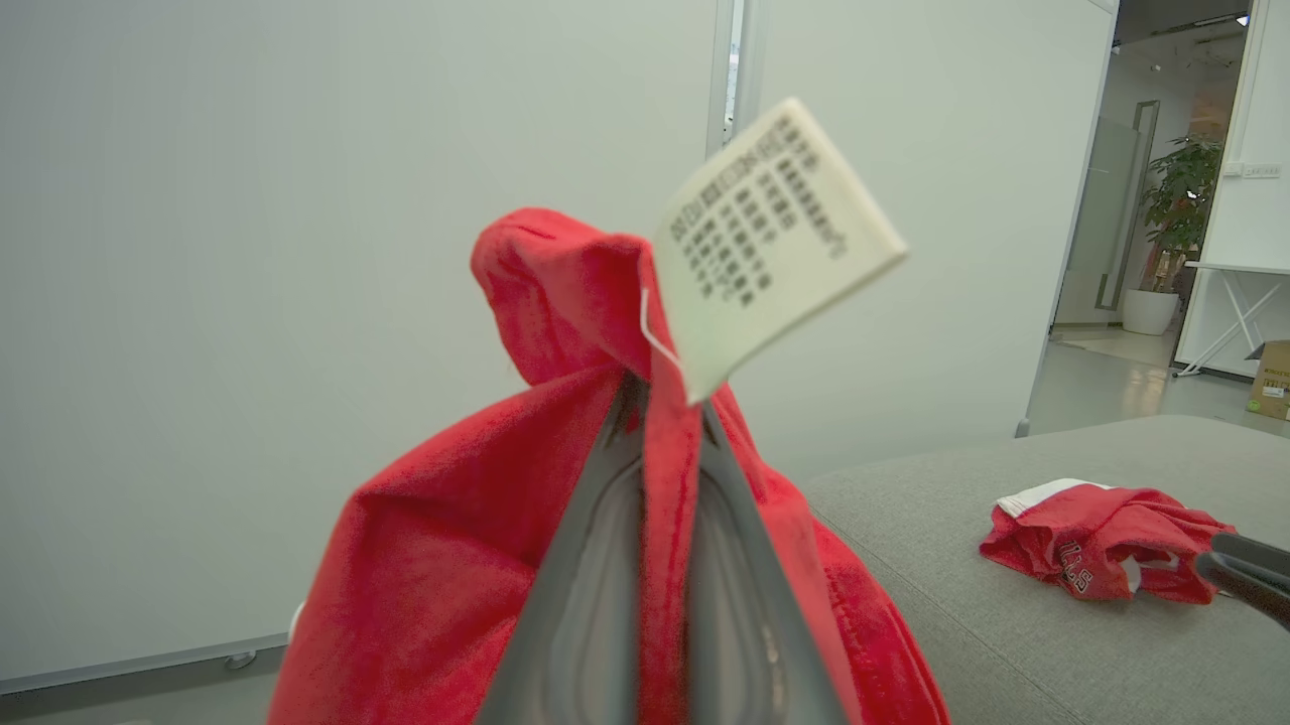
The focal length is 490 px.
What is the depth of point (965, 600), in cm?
43.4
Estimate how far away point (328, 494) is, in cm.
63.9
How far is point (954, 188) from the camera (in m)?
0.964
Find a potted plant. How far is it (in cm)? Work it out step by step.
Position in the image: (1185, 197)
Edges: (1155, 334), (1189, 135)
Size in pixels = √((1189 - 1155)² + (334 - 135)²) = 202 px
Actual size ≈ 141.8 cm
Distance from the camera = focal length · actual size / size in pixels = 490 · 141.8 / 202 = 344.0 cm
